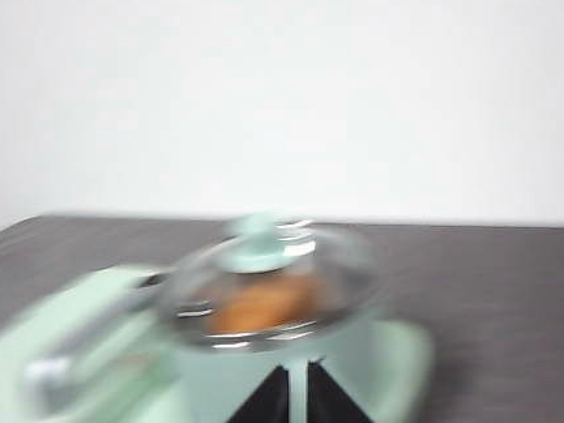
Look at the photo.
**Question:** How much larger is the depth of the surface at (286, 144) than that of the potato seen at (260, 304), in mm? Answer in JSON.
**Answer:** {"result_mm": 460}

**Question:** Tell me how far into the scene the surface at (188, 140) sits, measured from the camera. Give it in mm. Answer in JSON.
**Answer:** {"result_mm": 920}

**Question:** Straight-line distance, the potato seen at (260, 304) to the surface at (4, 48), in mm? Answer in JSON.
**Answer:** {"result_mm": 807}

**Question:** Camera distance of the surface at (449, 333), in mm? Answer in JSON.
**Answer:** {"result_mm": 547}

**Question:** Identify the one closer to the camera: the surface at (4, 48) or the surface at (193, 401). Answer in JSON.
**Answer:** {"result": "surface at (193, 401)"}

